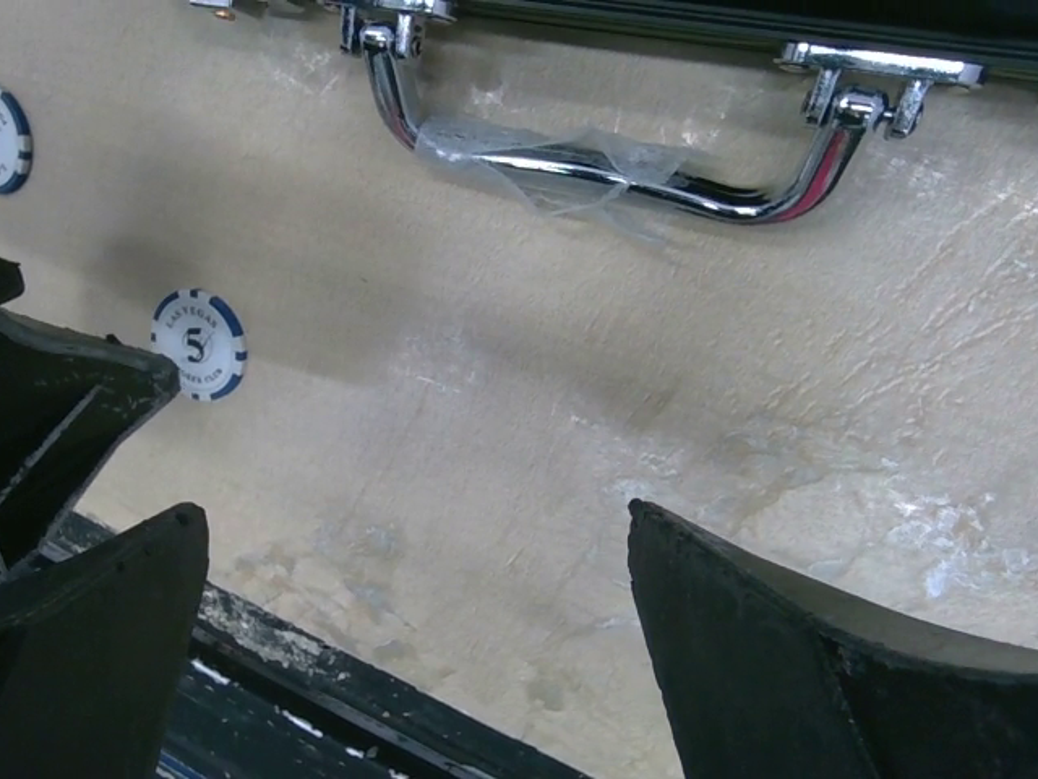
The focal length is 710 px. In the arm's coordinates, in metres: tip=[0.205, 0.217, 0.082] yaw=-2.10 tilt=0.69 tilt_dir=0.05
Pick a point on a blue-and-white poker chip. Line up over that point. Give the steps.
Blue-and-white poker chip: at (197, 331)
Going straight down, the gripper lands at: (515, 432)
Gap right in the picture ≈ -0.116 m
Gap up in the picture ≈ 0.024 m
Picture right, in the arm's axes = (cos(yaw), sin(yaw)) = (cos(-2.10), sin(-2.10)) = (-0.505, -0.863)
Picture up, in the arm's axes = (-sin(yaw), cos(yaw)) = (0.863, -0.505)
Move = gap right × picture right + gap up × picture up = -0.116 × (-0.505, -0.863) + 0.024 × (0.863, -0.505) = (0.079, 0.088) m
Target = tip + move = (0.205, 0.217) + (0.079, 0.088) = (0.284, 0.305) m
Length of the move = √(0.079² + 0.088²) = 0.118 m
Lined up to begin with (within 0.02 m)? 0.118 ≥ 0.02, so no
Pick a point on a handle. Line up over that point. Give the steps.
Handle: at (570, 166)
Going straight down, the gripper lands at: (515, 432)
Gap right in the picture ≈ 0.017 m
Gap up in the picture ≈ 0.075 m
Picture right, in the arm's axes = (cos(yaw), sin(yaw)) = (cos(-2.10), sin(-2.10)) = (-0.505, -0.863)
Picture up, in the arm's axes = (-sin(yaw), cos(yaw)) = (0.863, -0.505)
Move = gap right × picture right + gap up × picture up = 0.017 × (-0.505, -0.863) + 0.075 × (0.863, -0.505) = (0.056, -0.053) m
Target = tip + move = (0.205, 0.217) + (0.056, -0.053) = (0.261, 0.164) m
Length of the move = √(0.056² + (-0.053)²) = 0.077 m
Lined up to begin with (within 0.02 m)? 0.077 ≥ 0.02, so no
